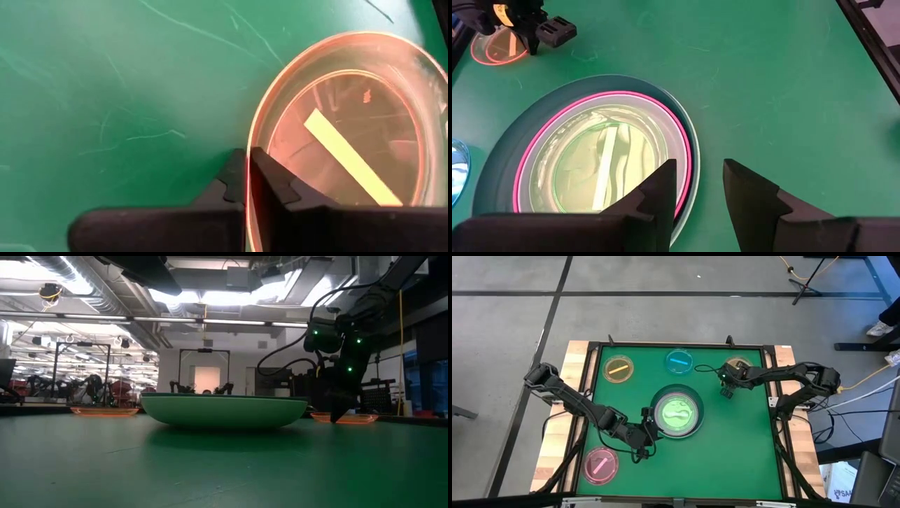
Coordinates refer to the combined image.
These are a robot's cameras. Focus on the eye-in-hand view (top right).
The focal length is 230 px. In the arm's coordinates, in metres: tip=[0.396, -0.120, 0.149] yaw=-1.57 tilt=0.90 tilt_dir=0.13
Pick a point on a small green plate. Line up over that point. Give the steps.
Small green plate: pixel (602, 164)
Going straight down, the gripper lands at: (711, 218)
Offset right in the picture ~ -0.122 m
Offset up in the picture ~ 0.059 m
Picture right, in the arm's axes = (cos(yaw), sin(yaw)) = (cos(-1.57), sin(-1.57)) = (0.001, -1.000)
Picture up, in the arm's axes = (-sin(yaw), cos(yaw)) = (1.000, 0.001)
Move = offset right * picture right + offset up * picture up = -0.122 * (0.001, -1.000) + 0.059 * (1.000, 0.001) = (0.059, 0.122) m
Goal = tip + move = (0.396, -0.120) + (0.059, 0.122) = (0.455, 0.002) m
Distance to move = sqrt(0.059**2 + 0.122**2) = 0.136 m
Lined up before moving (within 0.02 m)? 0.136 >= 0.02, so no
